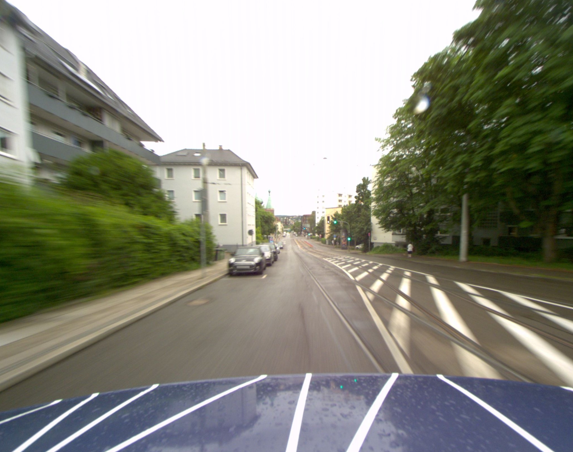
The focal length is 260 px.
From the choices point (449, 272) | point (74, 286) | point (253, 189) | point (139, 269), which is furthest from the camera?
point (253, 189)

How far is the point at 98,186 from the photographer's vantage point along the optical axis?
1503 centimetres

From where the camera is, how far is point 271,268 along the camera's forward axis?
16.8m

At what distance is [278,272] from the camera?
14.5 meters

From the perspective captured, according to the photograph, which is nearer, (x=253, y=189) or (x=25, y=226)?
(x=25, y=226)

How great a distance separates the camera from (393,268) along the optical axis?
51.4 feet

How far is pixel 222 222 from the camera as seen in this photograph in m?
38.6

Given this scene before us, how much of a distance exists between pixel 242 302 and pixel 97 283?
3965mm

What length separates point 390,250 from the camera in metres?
34.3

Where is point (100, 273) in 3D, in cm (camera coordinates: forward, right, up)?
(778, -527, -140)

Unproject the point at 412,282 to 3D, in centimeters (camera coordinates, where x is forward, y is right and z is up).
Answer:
(1004, 527, -235)

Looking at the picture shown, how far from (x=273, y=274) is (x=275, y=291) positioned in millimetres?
4814

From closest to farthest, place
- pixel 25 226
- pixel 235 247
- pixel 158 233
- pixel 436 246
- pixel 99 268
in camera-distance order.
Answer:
1. pixel 25 226
2. pixel 99 268
3. pixel 158 233
4. pixel 436 246
5. pixel 235 247

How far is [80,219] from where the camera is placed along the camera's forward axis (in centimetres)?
682

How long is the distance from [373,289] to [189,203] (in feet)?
112

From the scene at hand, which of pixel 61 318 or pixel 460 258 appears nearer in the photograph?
pixel 61 318

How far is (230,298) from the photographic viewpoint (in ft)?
25.9

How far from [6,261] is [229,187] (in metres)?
33.7

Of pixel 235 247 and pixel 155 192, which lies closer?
pixel 155 192

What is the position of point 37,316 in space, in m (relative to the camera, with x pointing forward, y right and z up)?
(5.90, -5.33, -1.99)

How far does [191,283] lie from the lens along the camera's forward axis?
34.4 feet

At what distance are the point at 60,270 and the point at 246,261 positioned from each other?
23.0 feet

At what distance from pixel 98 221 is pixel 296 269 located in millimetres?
10540
